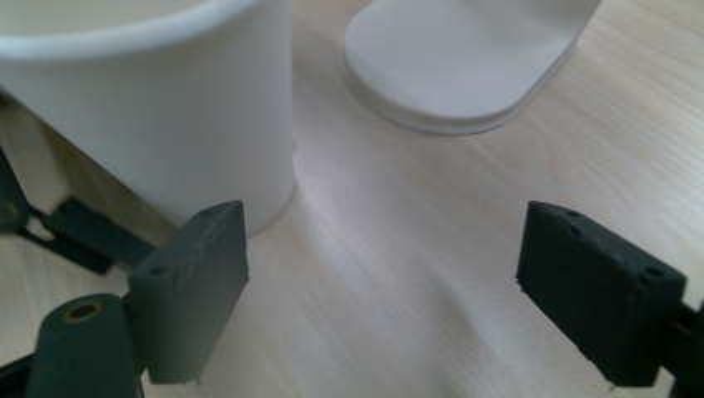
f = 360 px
Quick one: depth of the surface at (231, 375)? [inches] Answer in JSON. Answer: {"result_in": 5.0}
How far is the surface at (460, 20) from where the picture was taken? [inches] Answer in JSON. Answer: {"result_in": 9.1}
The surface at (324, 196) and the surface at (555, 344): distance? [inches] Answer in JSON. Answer: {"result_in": 4.4}
